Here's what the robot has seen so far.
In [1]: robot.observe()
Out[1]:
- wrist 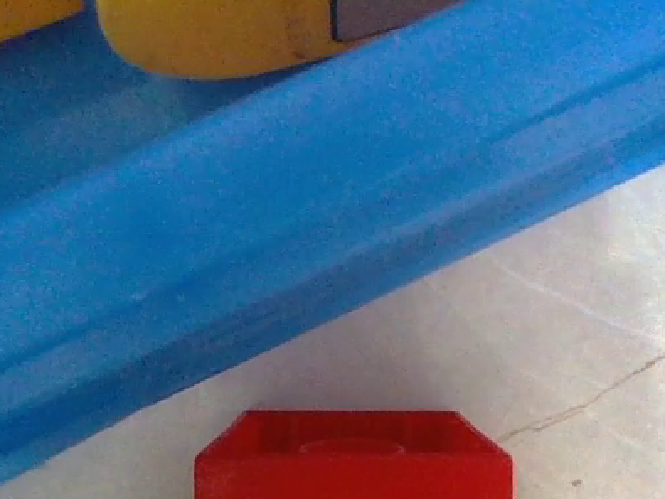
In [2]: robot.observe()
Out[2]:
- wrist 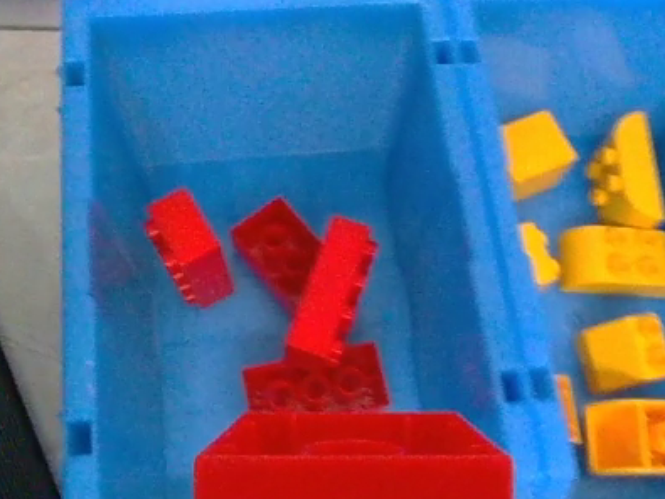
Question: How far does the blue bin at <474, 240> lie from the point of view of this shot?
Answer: 24.0 centimeters

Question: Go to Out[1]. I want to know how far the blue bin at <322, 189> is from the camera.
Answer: 4.2 centimeters

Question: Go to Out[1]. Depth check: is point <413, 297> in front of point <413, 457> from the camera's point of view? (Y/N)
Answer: N

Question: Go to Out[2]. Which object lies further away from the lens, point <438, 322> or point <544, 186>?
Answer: point <544, 186>

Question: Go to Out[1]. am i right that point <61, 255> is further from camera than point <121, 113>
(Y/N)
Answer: N

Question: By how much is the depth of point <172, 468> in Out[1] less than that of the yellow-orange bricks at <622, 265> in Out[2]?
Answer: 24.7 centimeters

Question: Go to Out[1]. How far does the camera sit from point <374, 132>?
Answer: 4.2 centimeters

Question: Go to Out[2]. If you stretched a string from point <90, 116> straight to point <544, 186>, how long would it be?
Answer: 23.6 centimeters

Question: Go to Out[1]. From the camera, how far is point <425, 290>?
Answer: 9.6 centimeters

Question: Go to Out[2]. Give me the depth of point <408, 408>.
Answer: 32.3 centimeters

